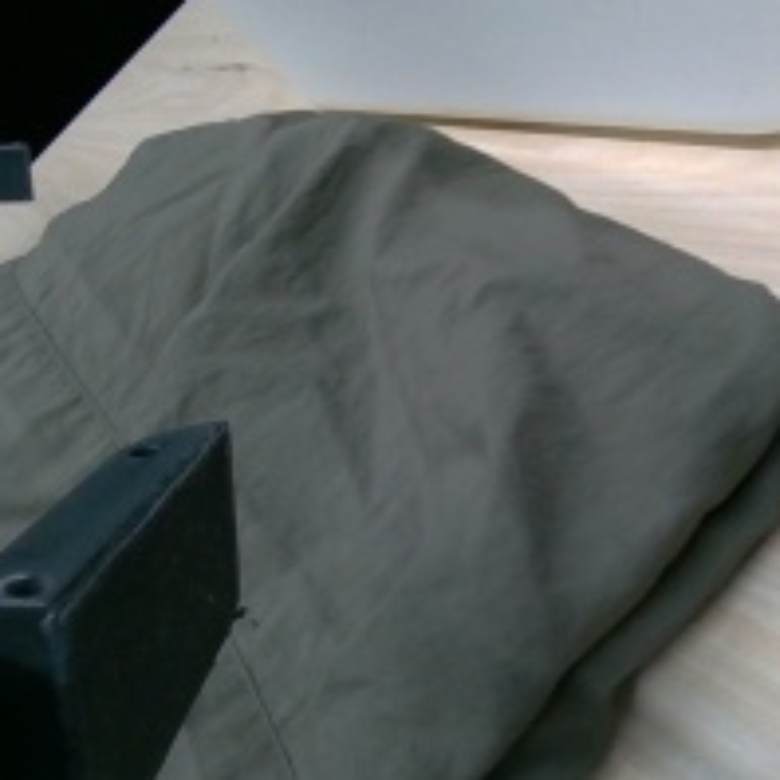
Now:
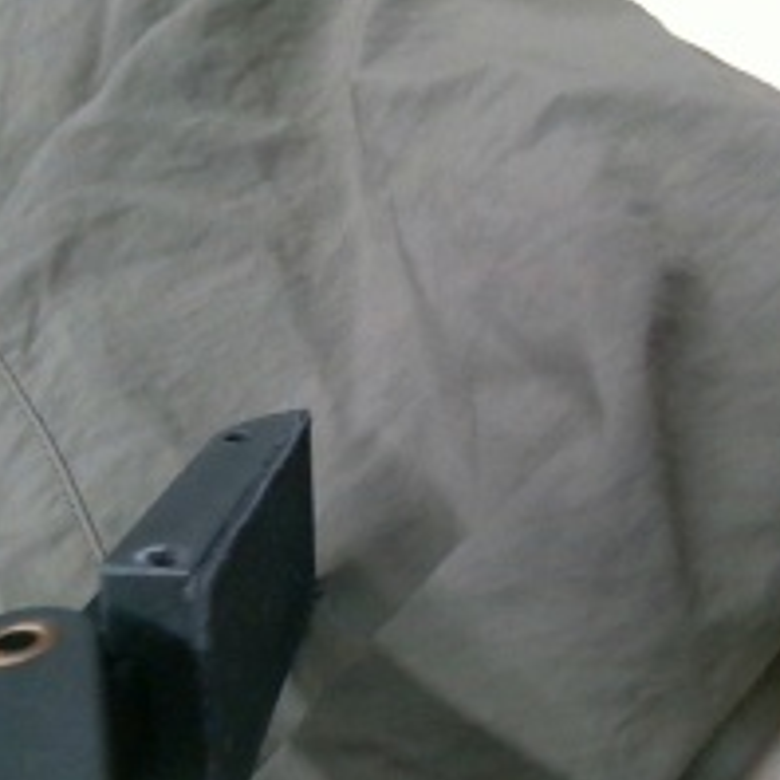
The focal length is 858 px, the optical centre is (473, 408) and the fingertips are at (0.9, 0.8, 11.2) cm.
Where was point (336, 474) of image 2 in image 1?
[358, 533]
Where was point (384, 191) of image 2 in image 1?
[391, 340]
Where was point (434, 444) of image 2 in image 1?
[423, 507]
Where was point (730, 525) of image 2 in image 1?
[582, 534]
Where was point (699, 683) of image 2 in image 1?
[558, 634]
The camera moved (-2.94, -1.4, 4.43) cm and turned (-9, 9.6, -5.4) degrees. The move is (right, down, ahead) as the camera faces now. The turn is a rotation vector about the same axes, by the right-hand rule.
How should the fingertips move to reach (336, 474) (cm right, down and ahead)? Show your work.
In image 1: (358, 533)
Lens distortion: small
Without the rotation = (358, 533) rotated by (9, -9.6, 5.4) degrees = (203, 381)
Parallax in x = 203 - 336 = -133 px
Pixels from centre = 203 - 473 = -270 px
Depth = (focal length × move right - pixels from centre × move ahead) / parallax = (858 × (-2.94) - (-270) × 4.43) / (-133) = (-2522.52 - (-1196.1)) / (-133) = -1326.42 / (-133) = 10.0 cm
Right of the camera = (x - centre x) × depth / focal length = (336 - 473) × 10.0 / 858 = -1.6 cm
Down from the camera = (y - centre y) × depth / focal length = (474 - 408) × 10.0 / 858 = 0.8 cm
From the fingertips = (right, down, depth) - fingertips = (-1.6, 0.8, 10.0) - (0.9, 0.8, 11.2) = (-2.5, 0.0, -1.2) cm
Between the fingers? maybe
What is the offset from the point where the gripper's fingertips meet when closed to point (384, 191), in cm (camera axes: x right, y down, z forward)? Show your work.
In image 1: (391, 340)
Lens distortion: small
Without the rotation = (391, 340) rotated by (9, -9.6, 5.4) degrees = (252, 182)
Parallax in x = 252 - 384 = -132 px
Pixels from centre = 252 - 473 = -221 px
Depth = (focal length × move right - pixels from centre × move ahead) / parallax = (858 × (-2.94) - (-221) × 4.43) / (-132) = (-2522.52 - (-979.03)) / (-132) = -1543.49 / (-132) = 11.7 cm
Right of the camera = (x - centre x) × depth / focal length = (384 - 473) × 11.7 / 858 = -1.2 cm
Down from the camera = (y - centre y) × depth / focal length = (191 - 408) × 11.7 / 858 = -3.0 cm
From the fingertips = (right, down, depth) - fingertips = (-1.2, -3.0, 11.7) - (0.9, 0.8, 11.2) = (-2.1, -3.8, 0.5) cm
Between the fingers? no
